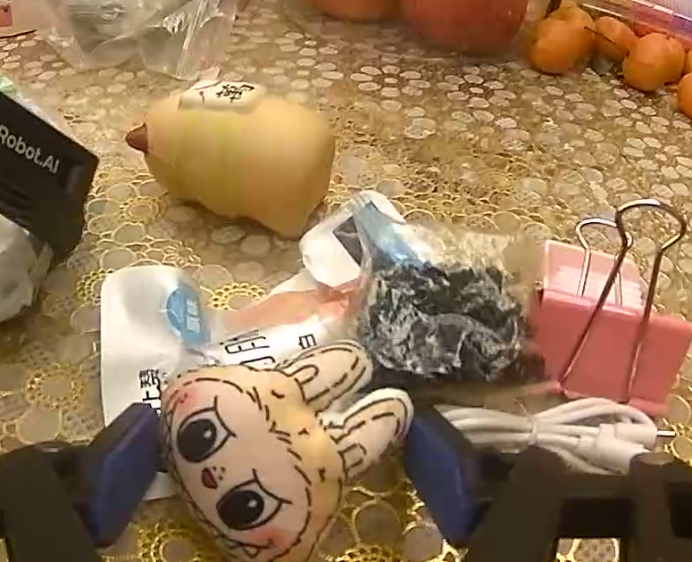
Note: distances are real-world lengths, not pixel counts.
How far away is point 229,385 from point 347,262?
0.268ft

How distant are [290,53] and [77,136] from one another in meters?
0.140

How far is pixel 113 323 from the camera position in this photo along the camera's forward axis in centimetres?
17.1

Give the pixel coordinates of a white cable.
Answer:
[551, 429]

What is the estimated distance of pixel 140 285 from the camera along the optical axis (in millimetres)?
177

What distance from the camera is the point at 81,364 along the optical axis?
191 mm

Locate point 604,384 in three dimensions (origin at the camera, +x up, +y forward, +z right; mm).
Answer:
(-32, 189, 79)

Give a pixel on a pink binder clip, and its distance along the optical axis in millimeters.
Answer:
(612, 330), 183 millimeters

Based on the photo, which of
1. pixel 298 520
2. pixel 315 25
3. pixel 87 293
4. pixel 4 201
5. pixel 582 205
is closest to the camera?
pixel 298 520

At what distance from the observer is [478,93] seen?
35.1 cm

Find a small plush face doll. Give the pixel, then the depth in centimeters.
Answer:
(263, 473), 12.2 centimeters

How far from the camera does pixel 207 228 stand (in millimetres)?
245

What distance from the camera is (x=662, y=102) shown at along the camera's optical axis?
373 millimetres

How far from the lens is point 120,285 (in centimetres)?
17.6

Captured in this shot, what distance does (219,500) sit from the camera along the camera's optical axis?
0.122 meters

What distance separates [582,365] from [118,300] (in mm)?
134

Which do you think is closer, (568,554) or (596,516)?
(596,516)

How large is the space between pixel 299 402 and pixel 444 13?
0.301 metres

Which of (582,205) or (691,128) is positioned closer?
(582,205)

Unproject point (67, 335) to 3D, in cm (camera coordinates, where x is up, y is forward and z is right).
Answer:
(-1.8, 19.9, -8.8)
